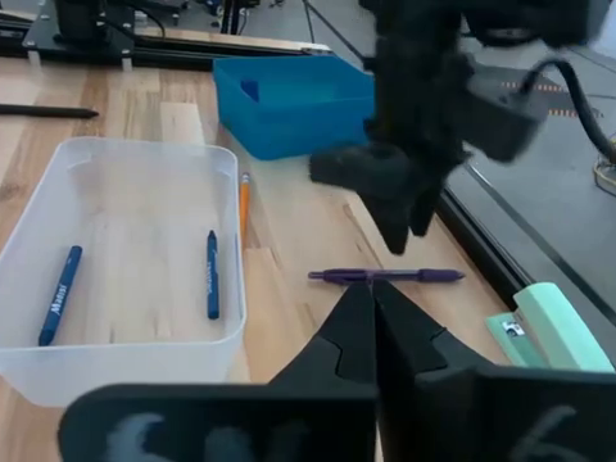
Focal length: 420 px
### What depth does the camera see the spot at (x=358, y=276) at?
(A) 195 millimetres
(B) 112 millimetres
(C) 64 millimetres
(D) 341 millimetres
(D)

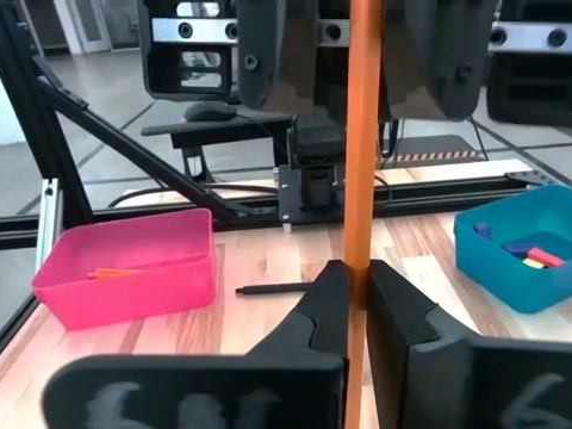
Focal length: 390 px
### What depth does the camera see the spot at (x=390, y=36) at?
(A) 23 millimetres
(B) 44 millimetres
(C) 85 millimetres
(C)

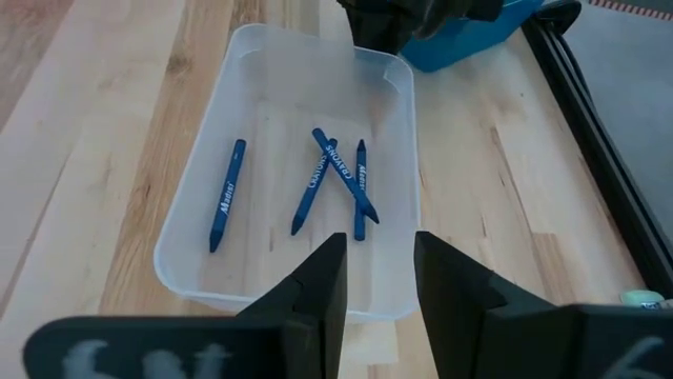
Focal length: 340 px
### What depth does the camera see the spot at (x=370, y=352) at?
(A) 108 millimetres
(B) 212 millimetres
(B)

